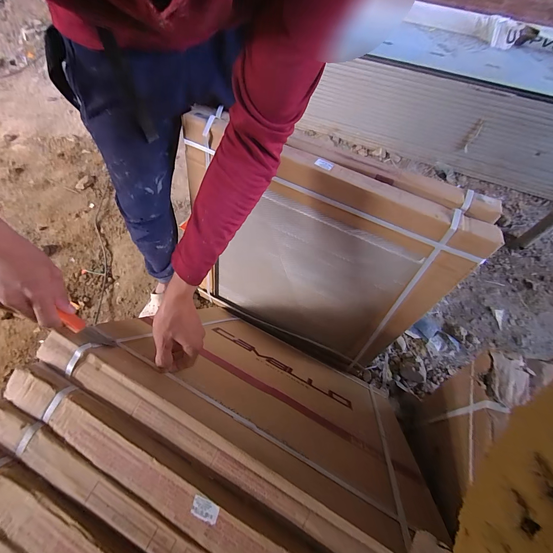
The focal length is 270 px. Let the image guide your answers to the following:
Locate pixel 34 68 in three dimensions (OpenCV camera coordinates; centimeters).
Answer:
(-153.1, -131.8, 170.6)

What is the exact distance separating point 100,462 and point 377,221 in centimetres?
53.1

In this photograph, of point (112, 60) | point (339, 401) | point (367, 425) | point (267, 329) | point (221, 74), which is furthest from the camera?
point (267, 329)

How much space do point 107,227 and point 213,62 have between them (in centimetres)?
96.3

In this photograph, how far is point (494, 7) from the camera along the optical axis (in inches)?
41.26

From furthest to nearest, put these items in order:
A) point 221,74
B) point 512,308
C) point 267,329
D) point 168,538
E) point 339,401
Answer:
point 512,308, point 267,329, point 339,401, point 221,74, point 168,538

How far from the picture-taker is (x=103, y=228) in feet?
3.84

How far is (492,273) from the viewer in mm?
1090

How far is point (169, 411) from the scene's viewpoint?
35.3cm

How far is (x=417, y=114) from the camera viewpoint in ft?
3.80

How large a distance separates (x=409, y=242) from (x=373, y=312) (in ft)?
0.71

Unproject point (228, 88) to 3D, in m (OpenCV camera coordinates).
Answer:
(-0.091, -0.356, 0.509)

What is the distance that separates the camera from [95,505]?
1.010 feet

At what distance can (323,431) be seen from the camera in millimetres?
462

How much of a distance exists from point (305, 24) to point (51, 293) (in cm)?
41.0

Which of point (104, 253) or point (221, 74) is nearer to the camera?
point (221, 74)

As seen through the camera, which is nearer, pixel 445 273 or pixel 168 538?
pixel 168 538

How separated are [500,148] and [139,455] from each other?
58.86 inches

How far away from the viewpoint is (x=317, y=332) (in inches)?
31.07

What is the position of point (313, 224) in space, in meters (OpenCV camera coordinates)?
(0.076, -0.108, 0.557)

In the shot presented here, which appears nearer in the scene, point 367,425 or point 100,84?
point 100,84

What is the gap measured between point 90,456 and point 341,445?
35.8 centimetres

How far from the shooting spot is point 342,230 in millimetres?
534
